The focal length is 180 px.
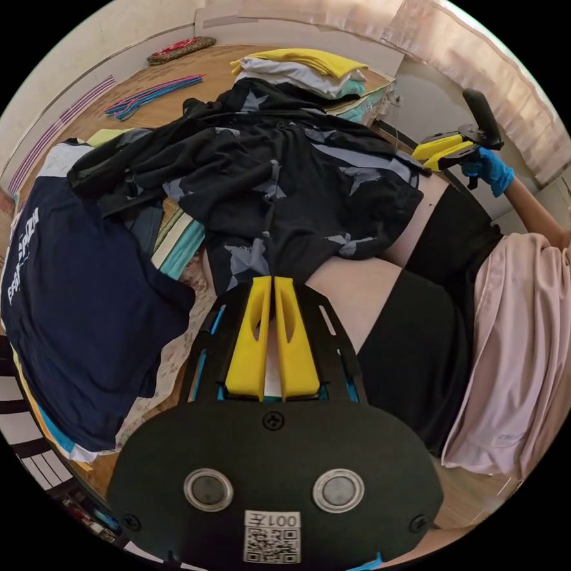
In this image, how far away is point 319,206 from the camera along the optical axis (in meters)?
0.241

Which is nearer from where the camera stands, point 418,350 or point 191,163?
point 418,350

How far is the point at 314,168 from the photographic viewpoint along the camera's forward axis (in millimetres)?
251

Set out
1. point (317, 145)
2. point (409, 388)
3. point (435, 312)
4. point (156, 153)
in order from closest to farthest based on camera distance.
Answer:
point (409, 388), point (435, 312), point (156, 153), point (317, 145)

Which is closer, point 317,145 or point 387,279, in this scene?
point 387,279

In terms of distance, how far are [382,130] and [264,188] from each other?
5.764 ft

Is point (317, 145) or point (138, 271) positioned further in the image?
point (317, 145)

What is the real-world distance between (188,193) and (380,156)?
0.994 ft

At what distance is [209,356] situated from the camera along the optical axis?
70mm

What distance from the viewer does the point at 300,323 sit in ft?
0.289

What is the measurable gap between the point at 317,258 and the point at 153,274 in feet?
0.666

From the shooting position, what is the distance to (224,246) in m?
0.204

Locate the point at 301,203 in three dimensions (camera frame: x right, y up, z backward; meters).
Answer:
(0.023, 0.113, -0.235)

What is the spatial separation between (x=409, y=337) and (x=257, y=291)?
149mm

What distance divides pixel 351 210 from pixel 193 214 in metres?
0.216

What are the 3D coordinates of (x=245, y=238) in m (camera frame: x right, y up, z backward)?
(-0.047, 0.054, -0.205)

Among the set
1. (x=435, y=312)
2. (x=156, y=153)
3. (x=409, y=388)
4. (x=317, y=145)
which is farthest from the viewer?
(x=317, y=145)

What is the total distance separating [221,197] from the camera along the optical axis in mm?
205

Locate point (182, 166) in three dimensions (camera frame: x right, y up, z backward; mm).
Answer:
(-146, 168, -200)

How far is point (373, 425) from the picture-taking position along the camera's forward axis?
0.145 ft

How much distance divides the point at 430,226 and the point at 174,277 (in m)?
0.362

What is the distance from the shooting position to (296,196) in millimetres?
237

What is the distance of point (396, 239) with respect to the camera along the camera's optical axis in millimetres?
214
